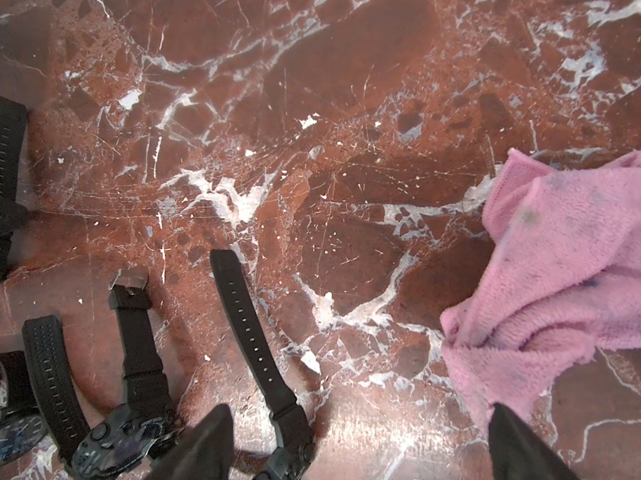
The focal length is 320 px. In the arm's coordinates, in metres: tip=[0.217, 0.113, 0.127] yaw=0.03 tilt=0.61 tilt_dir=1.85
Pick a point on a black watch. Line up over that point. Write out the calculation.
Black watch: pixel (1, 428)
Where the gripper would land: (392, 341)
Gap right in the image ≈ -0.264 m
Gap up in the image ≈ -0.057 m
Image right, in the arm's axes = (cos(yaw), sin(yaw)) = (cos(0.03), sin(0.03)) = (1.000, 0.030)
Image up, in the arm's axes = (-sin(yaw), cos(yaw)) = (-0.030, 1.000)
Move = gap right · image right + gap up · image up = -0.264 · (1.000, 0.030) + (-0.057) · (-0.030, 1.000) = (-0.262, -0.065) m
New position = tip + move = (0.217, 0.113) + (-0.262, -0.065) = (-0.045, 0.048) m
Distance to move = √((-0.262)² + (-0.065)²) = 0.270 m
Already lined up (within 0.02 m)? 0.270 ≥ 0.02, so no
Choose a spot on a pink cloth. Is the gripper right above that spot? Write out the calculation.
Pink cloth: pixel (619, 266)
Where the gripper would land: (392, 341)
Gap right in the image ≈ 0.128 m
Gap up in the image ≈ 0.045 m
Image right, in the arm's axes = (cos(yaw), sin(yaw)) = (cos(0.03), sin(0.03)) = (1.000, 0.030)
Image up, in the arm's axes = (-sin(yaw), cos(yaw)) = (-0.030, 1.000)
Move = gap right · image right + gap up · image up = 0.128 · (1.000, 0.030) + 0.045 · (-0.030, 1.000) = (0.127, 0.049) m
New position = tip + move = (0.217, 0.113) + (0.127, 0.049) = (0.344, 0.162) m
Distance to move = √(0.127² + 0.049²) = 0.136 m
Lined up (within 0.02 m)? 0.136 ≥ 0.02, so no
